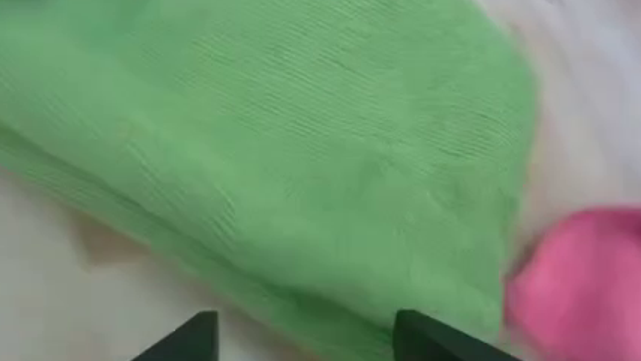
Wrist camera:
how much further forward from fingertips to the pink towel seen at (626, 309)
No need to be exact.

Approximately 6cm

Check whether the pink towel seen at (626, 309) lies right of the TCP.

Yes

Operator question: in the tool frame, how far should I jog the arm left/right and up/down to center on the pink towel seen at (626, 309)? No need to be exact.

Right 12cm, down 3cm

